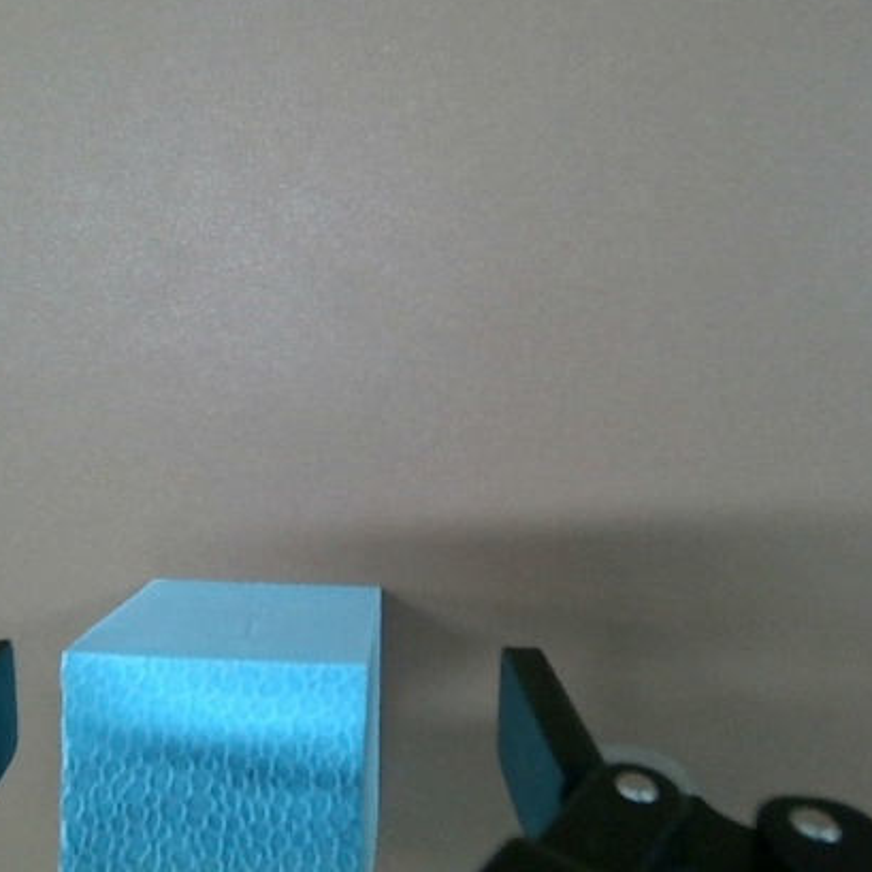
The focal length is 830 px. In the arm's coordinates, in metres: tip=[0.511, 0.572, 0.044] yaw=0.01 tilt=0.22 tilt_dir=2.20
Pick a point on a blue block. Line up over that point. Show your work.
Blue block: pixel (220, 702)
Where the gripper would land: (264, 663)
Gap right in the picture ~ -0.004 m
Gap up in the picture ~ -0.001 m
Picture right, in the arm's axes = (cos(yaw), sin(yaw)) = (cos(0.01), sin(0.01)) = (1.000, 0.010)
Picture up, in the arm's axes = (-sin(yaw), cos(yaw)) = (-0.010, 1.000)
Move = gap right * picture right + gap up * picture up = -0.004 * (1.000, 0.010) + (-0.001) * (-0.010, 1.000) = (-0.004, -0.001) m
New position = tip + move = (0.511, 0.572) + (-0.004, -0.001) = (0.507, 0.571) m
Length of the move = sqrt((-0.004)**2 + (-0.001)**2) = 0.004 m
Lined up before the move (within 0.02 m)? 0.004 < 0.02, so yes
